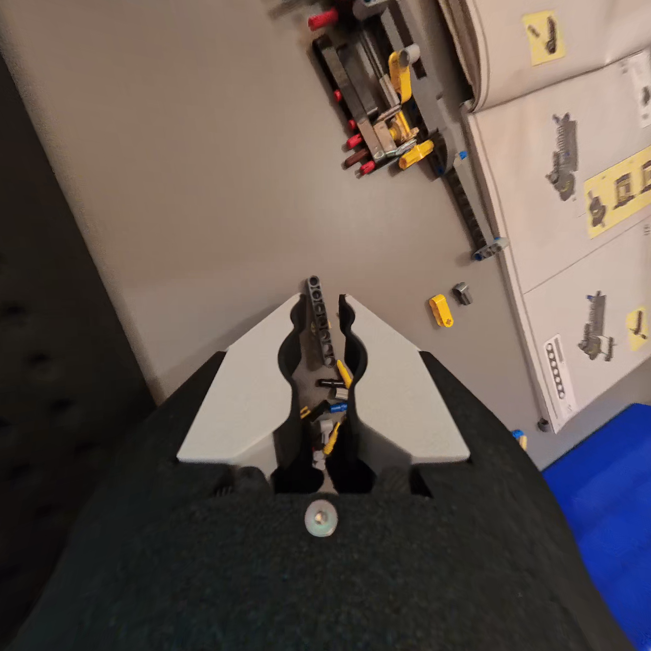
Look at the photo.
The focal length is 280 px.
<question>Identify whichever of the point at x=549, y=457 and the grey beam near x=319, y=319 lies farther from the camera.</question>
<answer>the point at x=549, y=457</answer>
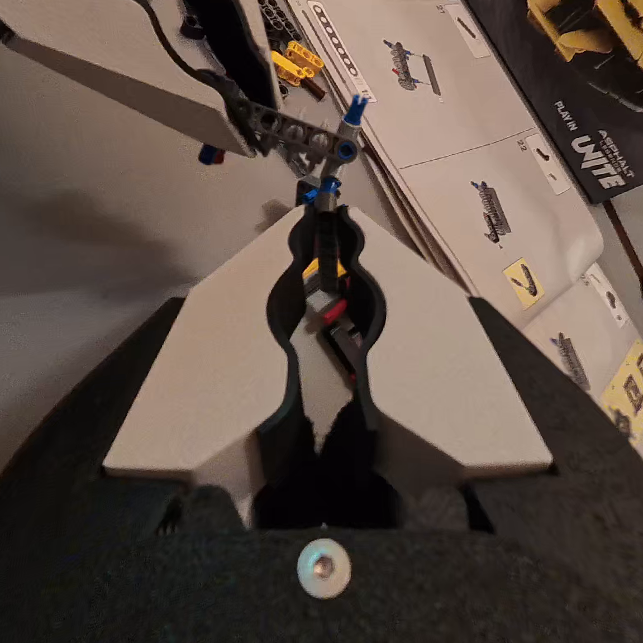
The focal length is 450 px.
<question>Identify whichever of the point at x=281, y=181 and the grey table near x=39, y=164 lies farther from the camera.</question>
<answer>the point at x=281, y=181</answer>
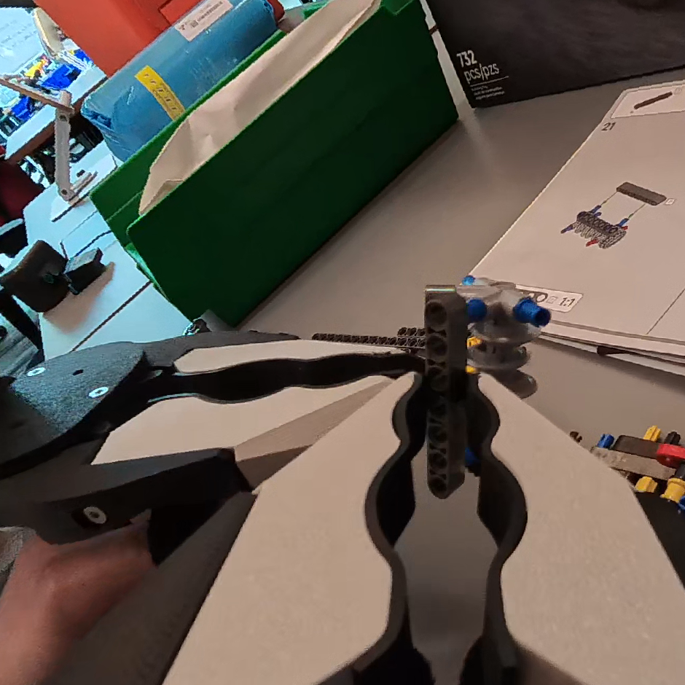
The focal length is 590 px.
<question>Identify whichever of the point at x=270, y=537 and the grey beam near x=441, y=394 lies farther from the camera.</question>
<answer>the grey beam near x=441, y=394</answer>
